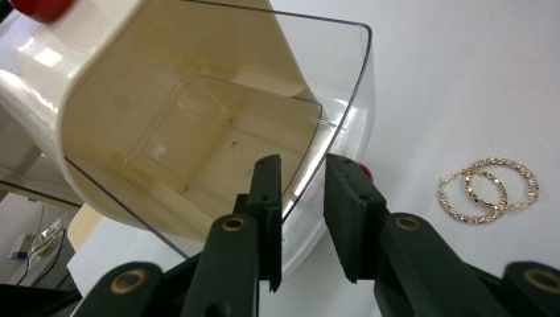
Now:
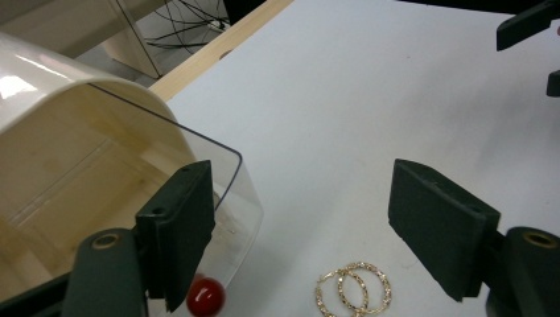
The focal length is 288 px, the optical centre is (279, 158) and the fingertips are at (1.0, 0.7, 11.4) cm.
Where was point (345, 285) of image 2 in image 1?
[474, 184]
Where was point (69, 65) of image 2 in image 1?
out of view
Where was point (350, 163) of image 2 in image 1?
[455, 55]
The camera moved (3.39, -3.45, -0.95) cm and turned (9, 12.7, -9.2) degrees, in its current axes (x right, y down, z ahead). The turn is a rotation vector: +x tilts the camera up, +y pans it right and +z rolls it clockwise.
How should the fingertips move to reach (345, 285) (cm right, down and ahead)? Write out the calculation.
Match in image 1: (474, 184)
Lens distortion: small
With the camera's turn undone = (474, 184) rotated by (-9, -12.7, 9.2) degrees = (387, 249)
Parallax in x = 387 - 345 = 42 px
Pixels from centre = 387 - 279 = 108 px
Depth = (focal length · move right - pixels from centre · move ahead) / parallax = (288 · 3.39 - 108 · (-0.95)) / 42 = (976.32 - (-102.6)) / 42 = 1078.92 / 42 = 25.7 cm
Right of the camera = (x - centre x) · depth / focal length = (345 - 279) · 25.7 / 288 = 5.9 cm
Down from the camera = (y - centre y) · depth / focal length = (285 - 158) · 25.7 / 288 = 11.3 cm
From the fingertips = (right, down, depth) - fingertips = (5.9, 11.3, 25.7) - (1.0, 0.7, 11.4) = (4.9, 10.6, 14.3) cm
Is that point where the fingertips would close? no
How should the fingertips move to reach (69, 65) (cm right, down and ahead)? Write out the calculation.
Match in image 1: out of view, so can't triangulate
Estimated depth ≈ 13.7 cm
Right of the camera = (x - centre x) · depth / focal length = (69 - 279) · 13.7 / 288 = -10.0 cm
Down from the camera = (y - centre y) · depth / focal length = (65 - 158) · 13.7 / 288 = -4.4 cm
From the fingertips = (right, down, depth) - fingertips = (-10.0, -4.4, 13.7) - (1.0, 0.7, 11.4) = (-11.0, -5.1, 2.3) cm
Is that point where the fingertips would close? no
